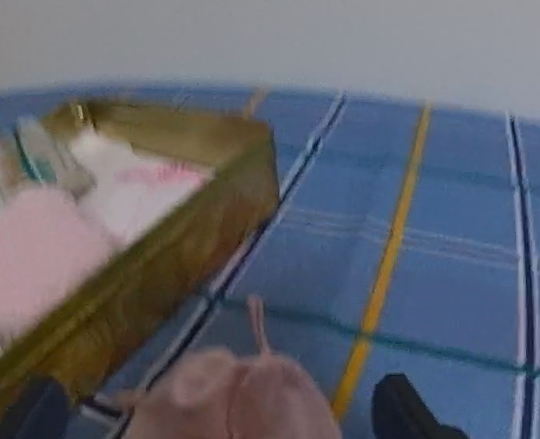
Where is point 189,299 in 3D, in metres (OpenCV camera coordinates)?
(-0.037, 0.037, 0.219)

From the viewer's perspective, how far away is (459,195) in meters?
0.269

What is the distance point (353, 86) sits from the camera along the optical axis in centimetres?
43.6

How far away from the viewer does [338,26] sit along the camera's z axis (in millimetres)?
404

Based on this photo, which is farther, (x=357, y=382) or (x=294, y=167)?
(x=294, y=167)

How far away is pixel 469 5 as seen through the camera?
34.6 centimetres

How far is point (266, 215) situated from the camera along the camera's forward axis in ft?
0.861

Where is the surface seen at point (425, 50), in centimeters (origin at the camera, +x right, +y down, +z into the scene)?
(13.9, -14.8, 38.8)

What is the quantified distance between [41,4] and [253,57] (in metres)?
0.278

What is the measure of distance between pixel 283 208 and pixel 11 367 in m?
0.166

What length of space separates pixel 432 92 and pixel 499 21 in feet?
0.308

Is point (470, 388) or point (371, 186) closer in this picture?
point (470, 388)

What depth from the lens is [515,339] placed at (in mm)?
187

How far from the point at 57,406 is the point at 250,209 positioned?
0.566 ft

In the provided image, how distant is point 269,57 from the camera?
44.9cm

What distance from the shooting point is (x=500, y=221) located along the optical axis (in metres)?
0.252

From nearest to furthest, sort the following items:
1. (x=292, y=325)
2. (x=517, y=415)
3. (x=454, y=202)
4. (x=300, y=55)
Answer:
(x=517, y=415) < (x=292, y=325) < (x=454, y=202) < (x=300, y=55)

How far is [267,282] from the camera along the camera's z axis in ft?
0.734

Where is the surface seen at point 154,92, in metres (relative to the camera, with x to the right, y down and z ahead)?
(-0.119, -0.135, 0.479)

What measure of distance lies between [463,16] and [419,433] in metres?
0.370

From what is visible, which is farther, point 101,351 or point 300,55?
point 300,55

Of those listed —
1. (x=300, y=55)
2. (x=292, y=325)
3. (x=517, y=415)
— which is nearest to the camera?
(x=517, y=415)

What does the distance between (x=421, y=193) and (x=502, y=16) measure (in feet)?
0.657
